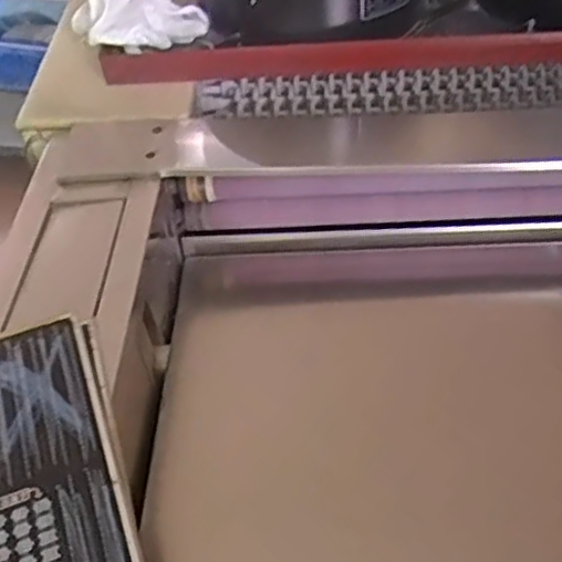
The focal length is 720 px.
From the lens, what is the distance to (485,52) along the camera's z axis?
0.962 metres

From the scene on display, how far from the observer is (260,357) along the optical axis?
0.968 m

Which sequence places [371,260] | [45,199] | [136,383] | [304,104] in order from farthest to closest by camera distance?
1. [304,104]
2. [371,260]
3. [45,199]
4. [136,383]

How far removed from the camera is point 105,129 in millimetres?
813

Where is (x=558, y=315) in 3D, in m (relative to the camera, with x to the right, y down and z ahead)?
(0.323, 0.041, 0.826)

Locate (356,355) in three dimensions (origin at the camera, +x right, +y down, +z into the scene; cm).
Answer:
(9.9, 9.8, 94.1)

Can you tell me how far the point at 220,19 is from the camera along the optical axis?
985 millimetres

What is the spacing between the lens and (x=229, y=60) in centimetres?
103.9

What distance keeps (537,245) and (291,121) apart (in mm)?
367

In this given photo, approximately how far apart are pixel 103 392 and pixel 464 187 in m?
0.460

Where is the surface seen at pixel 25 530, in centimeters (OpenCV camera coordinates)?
(-17.2, 16.9, 49.5)

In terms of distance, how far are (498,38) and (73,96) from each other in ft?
1.762

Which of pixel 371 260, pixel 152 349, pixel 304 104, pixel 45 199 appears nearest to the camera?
pixel 152 349

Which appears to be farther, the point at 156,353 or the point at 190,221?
the point at 190,221

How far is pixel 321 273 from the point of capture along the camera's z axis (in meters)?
0.910

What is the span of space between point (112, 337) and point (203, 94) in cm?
50.1

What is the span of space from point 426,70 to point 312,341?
0.412 meters

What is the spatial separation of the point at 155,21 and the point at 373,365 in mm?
519

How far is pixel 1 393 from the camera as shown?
0.582 meters

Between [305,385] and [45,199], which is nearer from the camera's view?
[45,199]

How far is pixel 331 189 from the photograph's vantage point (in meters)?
0.854

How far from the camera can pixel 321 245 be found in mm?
874

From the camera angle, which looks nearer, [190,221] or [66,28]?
[190,221]
